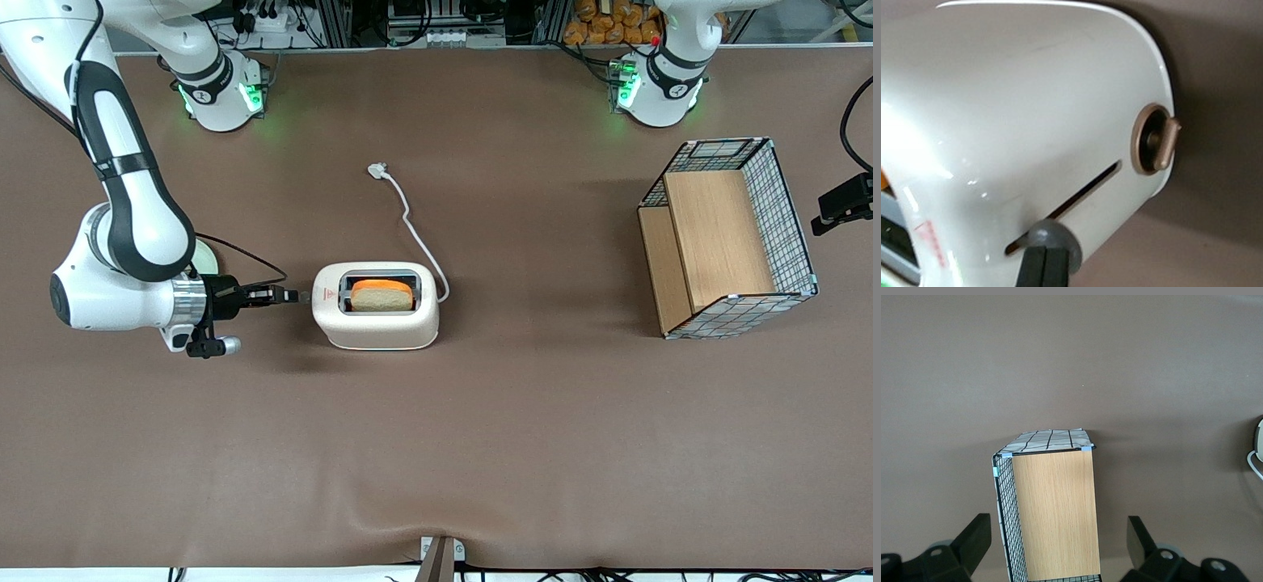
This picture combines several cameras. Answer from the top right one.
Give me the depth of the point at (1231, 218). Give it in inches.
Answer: It's about 11.4 inches away.
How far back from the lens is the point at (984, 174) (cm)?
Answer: 17.3 centimeters, roughly.
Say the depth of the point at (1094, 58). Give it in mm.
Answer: Somewhere near 226 millimeters.
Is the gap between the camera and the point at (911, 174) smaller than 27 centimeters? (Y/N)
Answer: Y
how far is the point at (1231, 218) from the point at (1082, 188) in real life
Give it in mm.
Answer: Around 128 millimeters.
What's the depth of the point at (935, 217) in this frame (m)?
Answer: Approximately 0.178 meters.
